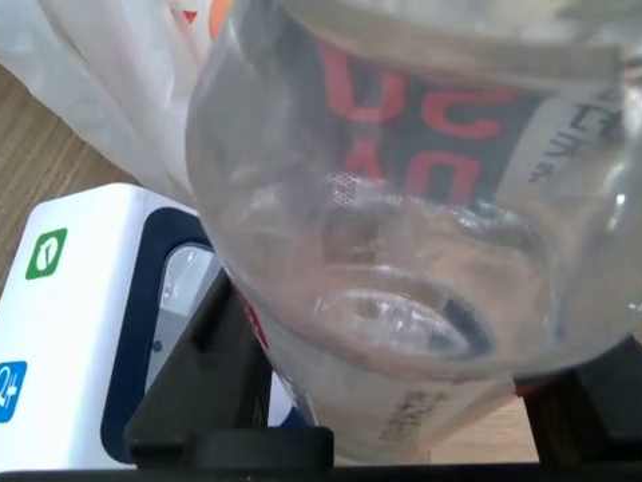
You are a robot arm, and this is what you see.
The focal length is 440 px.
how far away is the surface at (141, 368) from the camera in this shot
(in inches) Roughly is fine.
6
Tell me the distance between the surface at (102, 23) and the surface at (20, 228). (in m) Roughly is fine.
0.09
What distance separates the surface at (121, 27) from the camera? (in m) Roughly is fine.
0.15
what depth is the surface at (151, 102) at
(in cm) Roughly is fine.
16
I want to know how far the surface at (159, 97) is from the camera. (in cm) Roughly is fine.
16
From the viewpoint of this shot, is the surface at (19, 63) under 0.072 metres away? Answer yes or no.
no
